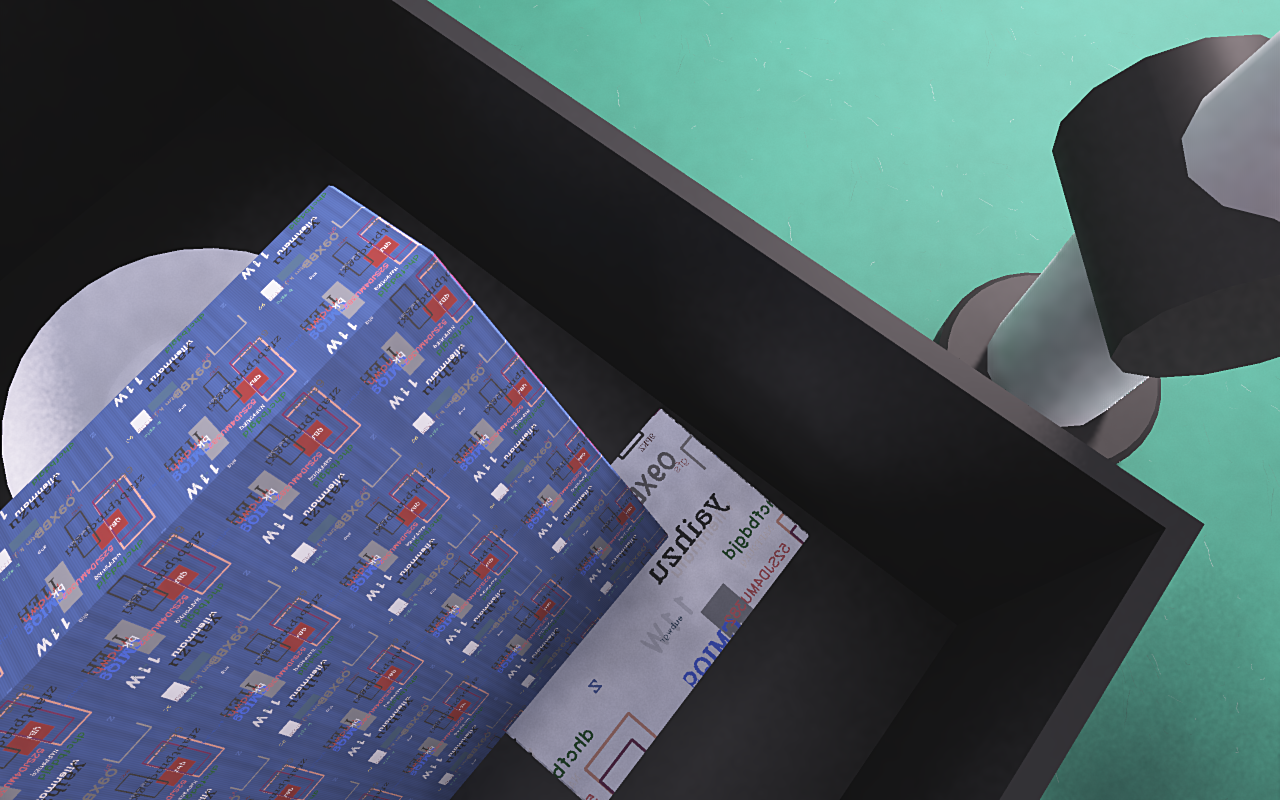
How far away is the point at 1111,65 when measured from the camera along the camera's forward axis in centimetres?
66.1

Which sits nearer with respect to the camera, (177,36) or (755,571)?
(755,571)

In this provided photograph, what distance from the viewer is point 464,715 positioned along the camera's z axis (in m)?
0.371

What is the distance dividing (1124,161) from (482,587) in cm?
30.1

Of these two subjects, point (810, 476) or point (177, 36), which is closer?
point (810, 476)

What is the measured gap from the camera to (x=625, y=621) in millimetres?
445

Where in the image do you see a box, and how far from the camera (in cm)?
[659,612], 44.9 cm

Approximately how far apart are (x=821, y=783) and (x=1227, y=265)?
1.014ft

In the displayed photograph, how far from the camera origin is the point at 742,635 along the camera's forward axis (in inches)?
20.06

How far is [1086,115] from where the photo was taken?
394 millimetres

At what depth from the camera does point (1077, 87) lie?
65.3 centimetres

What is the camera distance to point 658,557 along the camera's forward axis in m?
0.456

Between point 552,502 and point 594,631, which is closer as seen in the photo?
point 552,502

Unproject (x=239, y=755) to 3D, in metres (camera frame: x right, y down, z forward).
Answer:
(-0.125, 0.111, 0.292)

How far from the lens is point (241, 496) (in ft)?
0.808

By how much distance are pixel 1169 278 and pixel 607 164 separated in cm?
22.0

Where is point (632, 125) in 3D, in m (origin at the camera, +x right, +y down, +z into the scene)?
(-0.005, -0.188, 0.639)

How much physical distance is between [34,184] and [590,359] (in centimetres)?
35.3
